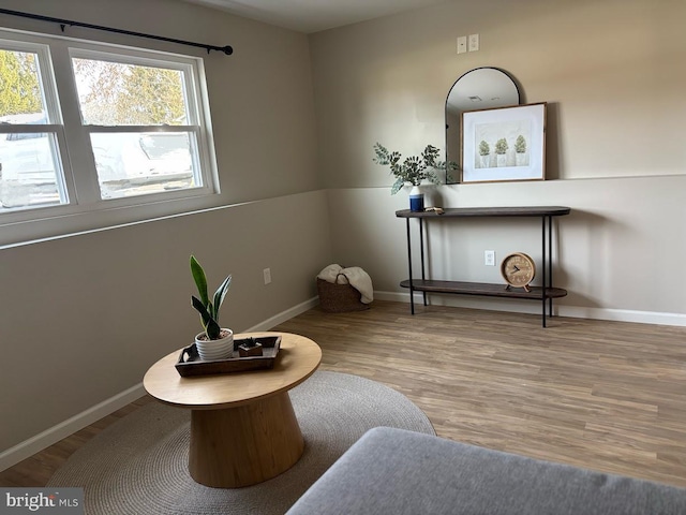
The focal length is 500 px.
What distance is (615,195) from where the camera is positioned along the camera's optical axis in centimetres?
335

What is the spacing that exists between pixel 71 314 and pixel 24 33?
1.40 meters

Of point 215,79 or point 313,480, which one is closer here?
point 313,480

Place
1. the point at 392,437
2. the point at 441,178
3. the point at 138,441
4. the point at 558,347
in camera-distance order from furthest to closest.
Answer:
1. the point at 441,178
2. the point at 558,347
3. the point at 138,441
4. the point at 392,437

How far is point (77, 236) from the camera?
2566 mm

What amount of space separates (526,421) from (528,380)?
17.2 inches

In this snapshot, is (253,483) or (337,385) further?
(337,385)

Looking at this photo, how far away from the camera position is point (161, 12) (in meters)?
3.10

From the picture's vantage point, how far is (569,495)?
1.09 metres

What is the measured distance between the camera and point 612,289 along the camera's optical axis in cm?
348

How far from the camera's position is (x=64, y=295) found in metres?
2.52

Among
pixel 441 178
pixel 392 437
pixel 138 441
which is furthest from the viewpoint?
pixel 441 178

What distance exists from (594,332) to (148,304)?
112 inches

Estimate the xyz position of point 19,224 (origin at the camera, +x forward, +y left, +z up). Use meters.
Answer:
(2.45, 1.58, 0.16)

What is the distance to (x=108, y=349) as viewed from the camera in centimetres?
272

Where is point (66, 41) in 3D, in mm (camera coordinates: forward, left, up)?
(2635, 1451, 1135)

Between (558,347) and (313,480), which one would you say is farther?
(558,347)

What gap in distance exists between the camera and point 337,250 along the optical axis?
4621 millimetres

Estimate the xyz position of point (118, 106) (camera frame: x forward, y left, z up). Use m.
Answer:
(2.97, 1.33, 0.89)

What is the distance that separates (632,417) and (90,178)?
300 centimetres

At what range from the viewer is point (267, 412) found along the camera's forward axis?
2010 millimetres

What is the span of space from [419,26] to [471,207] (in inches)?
57.2

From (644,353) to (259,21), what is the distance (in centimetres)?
349
